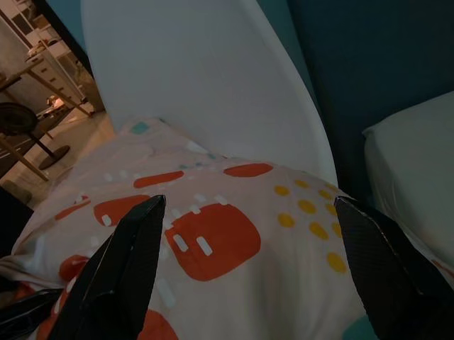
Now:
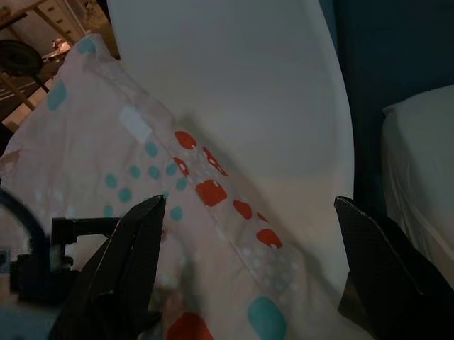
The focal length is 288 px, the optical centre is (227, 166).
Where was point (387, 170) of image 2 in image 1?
[375, 190]
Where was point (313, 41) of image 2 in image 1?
[285, 79]
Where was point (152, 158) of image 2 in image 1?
hidden
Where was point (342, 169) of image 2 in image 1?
hidden
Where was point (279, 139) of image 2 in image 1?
hidden
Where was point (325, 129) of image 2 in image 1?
[307, 158]
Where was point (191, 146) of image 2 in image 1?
moved
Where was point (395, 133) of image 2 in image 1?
[376, 154]
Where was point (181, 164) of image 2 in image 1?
hidden
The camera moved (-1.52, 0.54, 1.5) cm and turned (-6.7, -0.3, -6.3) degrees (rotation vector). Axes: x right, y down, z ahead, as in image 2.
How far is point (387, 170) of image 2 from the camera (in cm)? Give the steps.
In image 1: (375, 190)
Lens distortion: small
Without the rotation = (375, 190) rotated by (6.7, 0.3, 6.3) degrees = (374, 172)
Disparity in x = 374 - 387 = -13 px
Pixels from centre = 374 - 227 = 147 px
Depth = (focal length × move right - pixels from centre × move ahead) / disparity = (288 × (-1.52) - 147 × 1.5) / (-13) = (-437.76 - 220.5) / (-13) = -658.26 / (-13) = 50.6 cm
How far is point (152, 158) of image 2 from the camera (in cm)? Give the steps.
In image 1: hidden, so can't triangulate
Depth ≈ 32.8 cm
